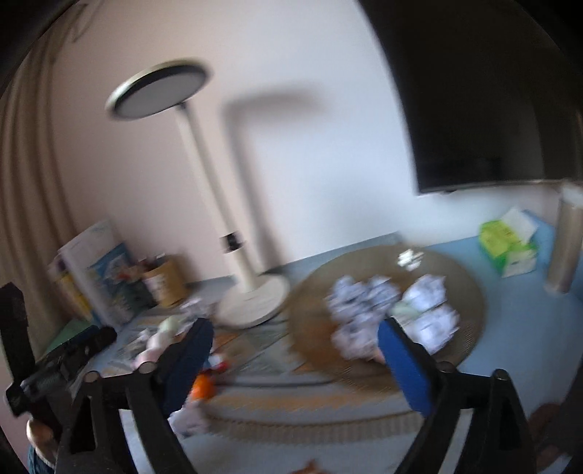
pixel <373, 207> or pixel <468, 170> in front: Pixel <468, 170>.
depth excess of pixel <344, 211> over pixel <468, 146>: 7.9 in.
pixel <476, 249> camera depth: 14.8 in.
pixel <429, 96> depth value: 9.2 in.
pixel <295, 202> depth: 18.3 in.
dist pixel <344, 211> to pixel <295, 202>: 4.1 in.
